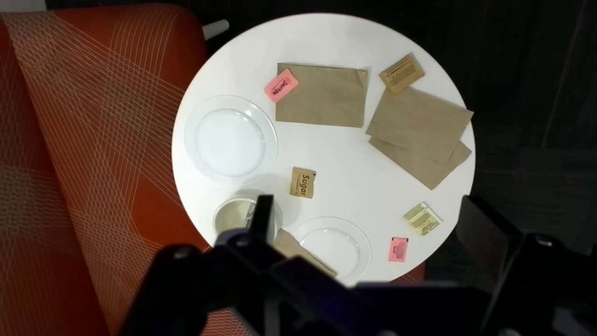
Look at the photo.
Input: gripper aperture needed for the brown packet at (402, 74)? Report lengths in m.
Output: about 0.047 meters
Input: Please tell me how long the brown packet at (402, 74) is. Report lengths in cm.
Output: about 6.7 centimeters
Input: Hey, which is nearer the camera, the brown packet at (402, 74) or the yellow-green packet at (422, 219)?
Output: the brown packet
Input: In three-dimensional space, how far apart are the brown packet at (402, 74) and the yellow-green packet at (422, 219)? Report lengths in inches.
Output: about 12.0 inches
